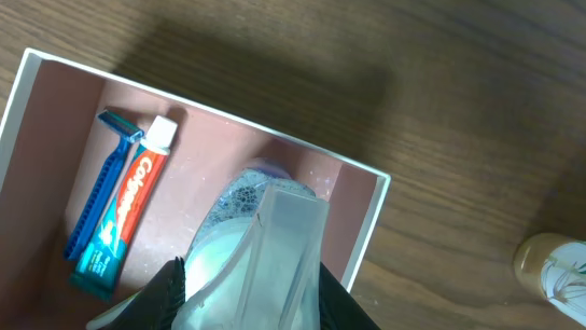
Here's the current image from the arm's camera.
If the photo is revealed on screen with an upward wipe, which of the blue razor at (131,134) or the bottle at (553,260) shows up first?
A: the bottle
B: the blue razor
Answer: A
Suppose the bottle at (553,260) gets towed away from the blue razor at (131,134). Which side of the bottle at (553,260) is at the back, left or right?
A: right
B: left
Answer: B
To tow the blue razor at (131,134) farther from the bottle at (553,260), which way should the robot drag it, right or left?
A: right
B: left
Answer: B
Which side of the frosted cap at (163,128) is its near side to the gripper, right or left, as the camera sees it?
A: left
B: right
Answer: B
